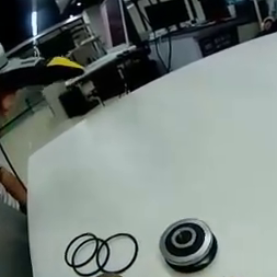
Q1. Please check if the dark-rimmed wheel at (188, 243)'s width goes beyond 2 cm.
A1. yep

